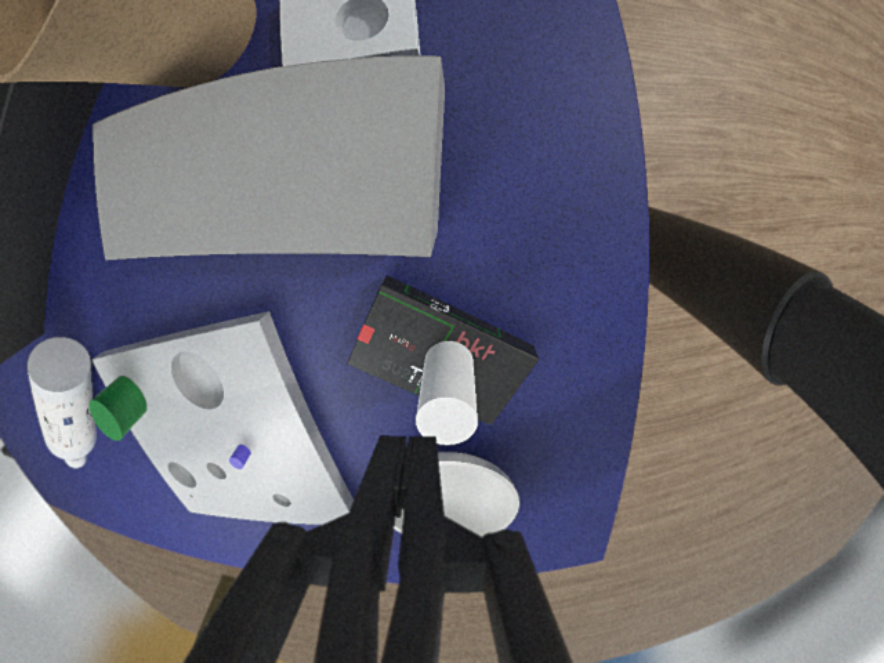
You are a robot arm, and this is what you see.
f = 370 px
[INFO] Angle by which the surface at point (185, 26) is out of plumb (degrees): 1 deg
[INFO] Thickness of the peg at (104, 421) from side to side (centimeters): 3.8 centimetres
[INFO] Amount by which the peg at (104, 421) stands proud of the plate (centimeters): 3.6 centimetres
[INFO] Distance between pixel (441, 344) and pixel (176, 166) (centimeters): 14.8 centimetres
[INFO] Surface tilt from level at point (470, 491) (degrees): 0 deg
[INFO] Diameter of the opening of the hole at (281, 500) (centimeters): 1.6 centimetres
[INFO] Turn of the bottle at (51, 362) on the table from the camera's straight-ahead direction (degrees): 29 deg
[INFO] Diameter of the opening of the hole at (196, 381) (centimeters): 4.6 centimetres
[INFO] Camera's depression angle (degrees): 64 deg
